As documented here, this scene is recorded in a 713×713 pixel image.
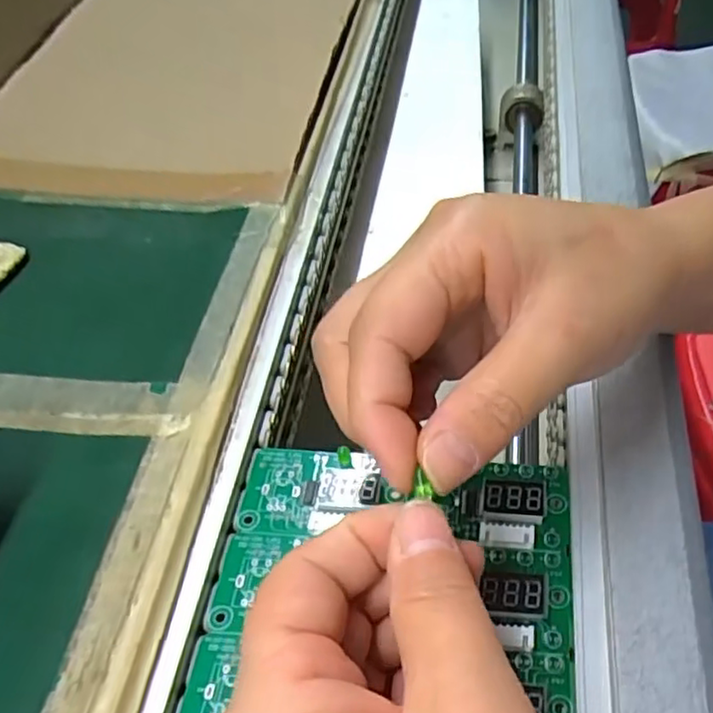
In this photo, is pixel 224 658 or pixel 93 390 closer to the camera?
pixel 224 658

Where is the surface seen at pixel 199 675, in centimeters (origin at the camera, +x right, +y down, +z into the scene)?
(-4.9, 10.5, 21.3)

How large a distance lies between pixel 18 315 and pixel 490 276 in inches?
9.35

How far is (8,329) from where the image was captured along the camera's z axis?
320 millimetres

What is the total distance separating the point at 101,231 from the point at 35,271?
3.6cm

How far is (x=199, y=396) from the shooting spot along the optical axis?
27.0cm

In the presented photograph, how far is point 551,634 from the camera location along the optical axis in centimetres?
20.2

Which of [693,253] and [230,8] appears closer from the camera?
[693,253]

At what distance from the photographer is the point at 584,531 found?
0.221 metres

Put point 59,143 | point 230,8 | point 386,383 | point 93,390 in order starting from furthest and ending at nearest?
point 59,143 → point 230,8 → point 93,390 → point 386,383

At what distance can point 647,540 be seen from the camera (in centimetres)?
20.8

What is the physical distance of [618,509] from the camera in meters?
0.218

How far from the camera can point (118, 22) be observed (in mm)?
591

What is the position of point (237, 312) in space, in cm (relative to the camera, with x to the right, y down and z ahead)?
(-4.8, -1.7, 30.0)

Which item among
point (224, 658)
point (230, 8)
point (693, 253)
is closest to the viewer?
point (693, 253)

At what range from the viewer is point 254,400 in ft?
0.929

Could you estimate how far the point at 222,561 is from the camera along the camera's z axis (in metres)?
0.242

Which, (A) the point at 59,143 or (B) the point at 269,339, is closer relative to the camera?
(B) the point at 269,339

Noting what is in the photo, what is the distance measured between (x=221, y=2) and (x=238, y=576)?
0.488m

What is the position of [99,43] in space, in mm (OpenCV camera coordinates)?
(-200, -251, 603)

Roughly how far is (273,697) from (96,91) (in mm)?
612

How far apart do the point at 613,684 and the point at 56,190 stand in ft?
1.170

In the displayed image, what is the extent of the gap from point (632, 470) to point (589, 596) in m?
0.052
